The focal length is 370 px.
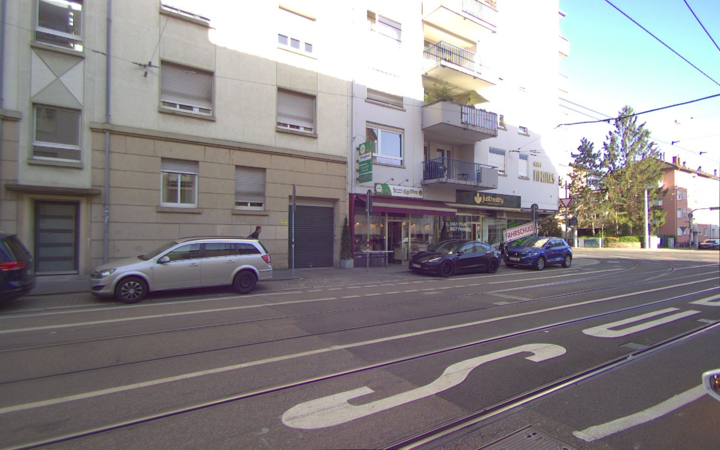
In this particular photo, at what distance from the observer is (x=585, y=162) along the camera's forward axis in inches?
2323

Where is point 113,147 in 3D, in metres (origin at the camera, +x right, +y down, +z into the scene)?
(-8.00, -2.46, 11.83)

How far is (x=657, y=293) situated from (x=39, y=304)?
14.5 meters

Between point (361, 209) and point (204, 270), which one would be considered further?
point (361, 209)

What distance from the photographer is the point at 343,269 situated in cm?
1469

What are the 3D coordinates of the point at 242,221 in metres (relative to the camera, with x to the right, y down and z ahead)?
(-4.58, -0.21, 14.10)

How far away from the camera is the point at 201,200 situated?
523 inches

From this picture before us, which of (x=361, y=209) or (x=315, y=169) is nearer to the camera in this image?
(x=315, y=169)

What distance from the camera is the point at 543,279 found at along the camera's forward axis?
12127 mm

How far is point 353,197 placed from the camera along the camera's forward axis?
1735 centimetres

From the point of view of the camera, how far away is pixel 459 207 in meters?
21.8

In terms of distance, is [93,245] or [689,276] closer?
[93,245]

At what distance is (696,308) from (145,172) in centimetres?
1515

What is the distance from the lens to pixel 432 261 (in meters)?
14.7

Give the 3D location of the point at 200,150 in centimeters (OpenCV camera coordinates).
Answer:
(-582, -267, 1327)

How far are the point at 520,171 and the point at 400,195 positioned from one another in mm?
10266

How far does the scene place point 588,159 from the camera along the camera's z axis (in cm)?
5693

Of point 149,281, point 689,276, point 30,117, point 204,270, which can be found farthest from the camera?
point 689,276

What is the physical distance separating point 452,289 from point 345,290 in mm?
2905

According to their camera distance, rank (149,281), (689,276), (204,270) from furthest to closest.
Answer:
(689,276) > (204,270) > (149,281)

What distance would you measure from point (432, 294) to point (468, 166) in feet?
46.5

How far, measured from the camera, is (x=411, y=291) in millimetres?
9459

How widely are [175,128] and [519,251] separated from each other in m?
15.6
